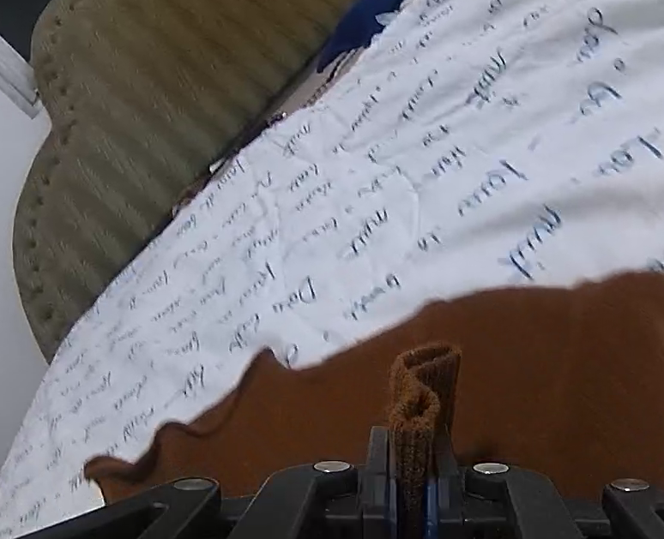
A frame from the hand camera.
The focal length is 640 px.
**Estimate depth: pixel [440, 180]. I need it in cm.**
Estimated at 36.1 cm.

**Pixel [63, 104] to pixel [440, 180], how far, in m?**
I get 1.173 m.

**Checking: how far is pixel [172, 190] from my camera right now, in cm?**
It's 139.4 cm away.

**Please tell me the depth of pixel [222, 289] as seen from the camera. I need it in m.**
It's about 0.533 m away.

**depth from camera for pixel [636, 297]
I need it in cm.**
Roughly 18.0 cm from the viewpoint.

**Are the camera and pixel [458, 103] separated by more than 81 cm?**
no

